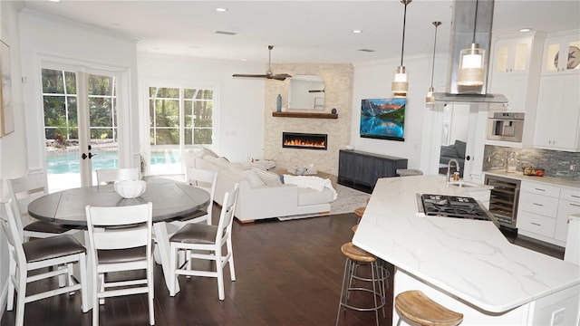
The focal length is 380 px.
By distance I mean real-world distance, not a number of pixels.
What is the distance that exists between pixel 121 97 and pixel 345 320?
548cm

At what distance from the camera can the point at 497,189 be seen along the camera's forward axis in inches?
237

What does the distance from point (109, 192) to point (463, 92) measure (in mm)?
3705

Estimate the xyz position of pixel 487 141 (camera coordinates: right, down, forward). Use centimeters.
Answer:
(322, -35, 622)

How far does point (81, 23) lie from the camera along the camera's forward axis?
5656 mm

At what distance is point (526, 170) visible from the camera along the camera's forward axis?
19.5 feet

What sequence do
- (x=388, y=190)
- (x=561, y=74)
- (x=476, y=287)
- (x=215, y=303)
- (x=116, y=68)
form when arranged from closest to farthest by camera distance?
(x=476, y=287) → (x=215, y=303) → (x=388, y=190) → (x=561, y=74) → (x=116, y=68)

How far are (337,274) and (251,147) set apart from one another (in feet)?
22.9

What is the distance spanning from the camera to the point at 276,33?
19.9 feet

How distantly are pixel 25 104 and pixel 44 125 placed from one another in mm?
422

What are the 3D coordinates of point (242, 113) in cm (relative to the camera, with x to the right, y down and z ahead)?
(-132, -137, 1055)

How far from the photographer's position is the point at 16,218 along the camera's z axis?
336 centimetres

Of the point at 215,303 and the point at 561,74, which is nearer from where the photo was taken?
the point at 215,303

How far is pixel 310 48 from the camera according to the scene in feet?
24.7

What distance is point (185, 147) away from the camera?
10.1 m

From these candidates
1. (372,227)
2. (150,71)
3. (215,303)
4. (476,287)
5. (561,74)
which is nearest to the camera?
(476,287)

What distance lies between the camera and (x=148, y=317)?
3.23 m

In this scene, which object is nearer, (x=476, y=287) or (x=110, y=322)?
(x=476, y=287)

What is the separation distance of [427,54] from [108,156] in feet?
21.1

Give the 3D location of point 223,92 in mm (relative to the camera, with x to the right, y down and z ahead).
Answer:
(-1800, -1898, 10281)

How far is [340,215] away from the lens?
653cm

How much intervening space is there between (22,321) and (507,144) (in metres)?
6.42

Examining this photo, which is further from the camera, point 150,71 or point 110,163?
point 150,71
